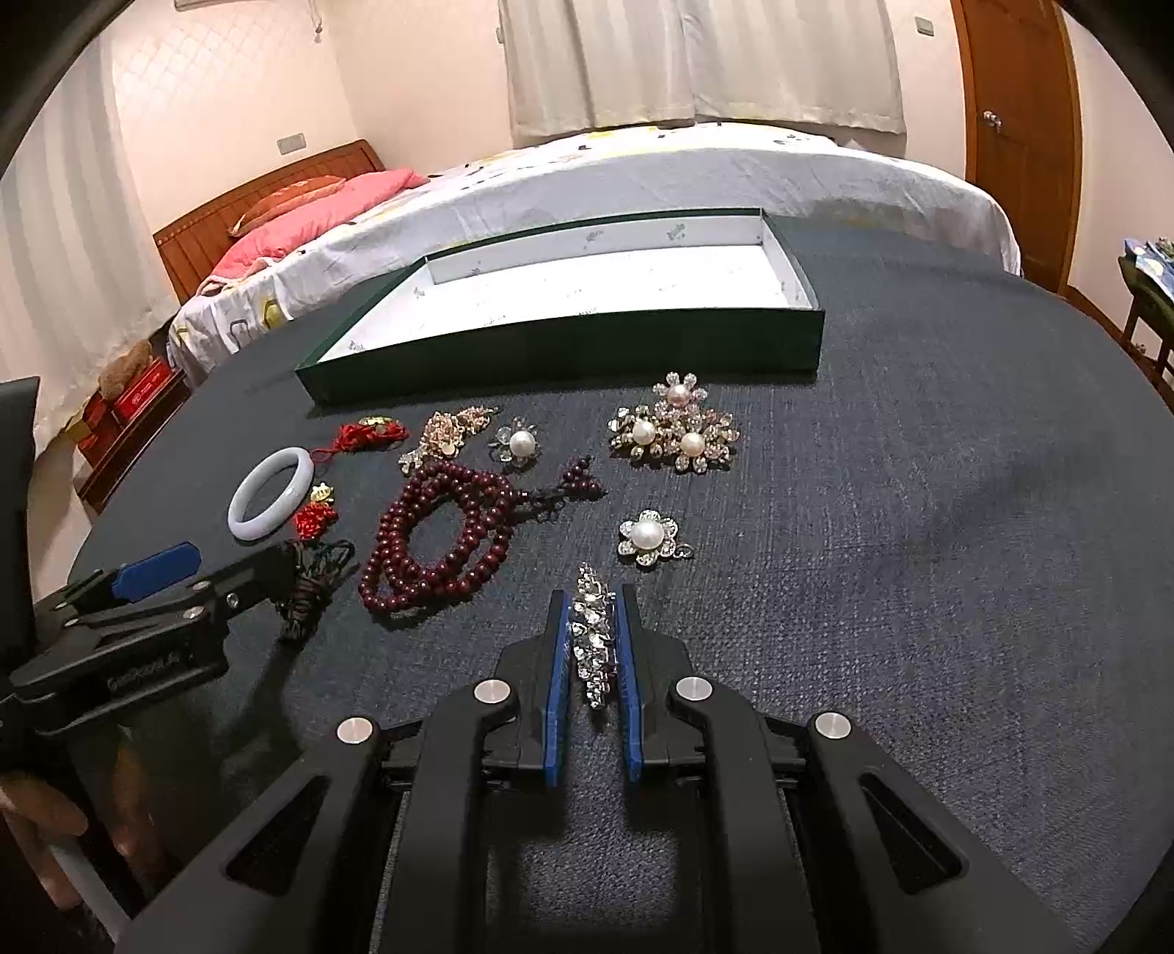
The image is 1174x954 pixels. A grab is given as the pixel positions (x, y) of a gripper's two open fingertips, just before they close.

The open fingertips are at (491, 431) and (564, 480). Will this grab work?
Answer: Yes

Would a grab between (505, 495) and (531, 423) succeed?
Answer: No

